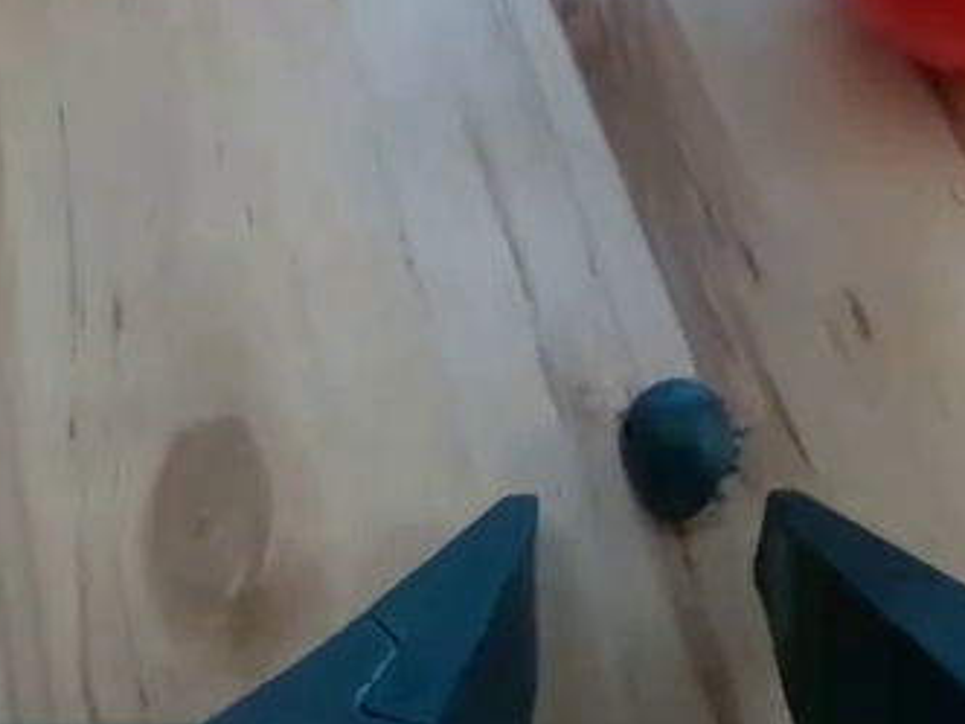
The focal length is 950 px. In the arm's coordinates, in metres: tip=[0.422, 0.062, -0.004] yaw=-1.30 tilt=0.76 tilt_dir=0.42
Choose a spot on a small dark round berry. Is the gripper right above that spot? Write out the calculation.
Small dark round berry: pixel (678, 440)
Going straight down, the gripper lands at: (677, 545)
Offset right in the image ≈ 0.001 m
Offset up in the image ≈ 0.011 m
Image right, in the arm's axes = (cos(yaw), sin(yaw)) = (cos(-1.30), sin(-1.30)) = (0.267, -0.964)
Image up, in the arm's axes = (-sin(yaw), cos(yaw)) = (0.964, 0.267)
Move = offset right * image right + offset up * image up = 0.001 * (0.267, -0.964) + 0.011 * (0.964, 0.267) = (0.011, 0.002) m
Goal = tip + move = (0.422, 0.062) + (0.011, 0.002) = (0.433, 0.064) m
Distance to move = sqrt(0.011^2 + 0.002^2) = 0.011 m
Lined up (within 0.02 m)? 0.011 < 0.02, so yes
